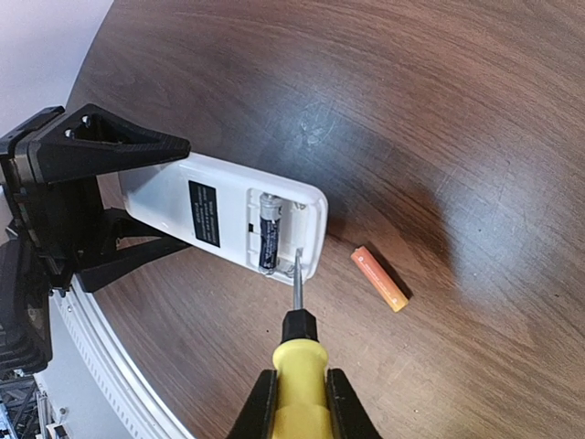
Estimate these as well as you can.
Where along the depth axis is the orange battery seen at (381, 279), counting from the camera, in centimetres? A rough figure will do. approx. 17 centimetres
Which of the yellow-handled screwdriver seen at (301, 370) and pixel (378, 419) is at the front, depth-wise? the yellow-handled screwdriver seen at (301, 370)
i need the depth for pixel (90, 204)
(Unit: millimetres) approx. 170 millimetres
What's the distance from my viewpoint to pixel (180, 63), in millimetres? approx. 275 millimetres
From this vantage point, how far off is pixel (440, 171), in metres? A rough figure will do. approx. 0.16 metres
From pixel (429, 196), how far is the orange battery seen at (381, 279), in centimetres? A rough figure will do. approx. 5 centimetres
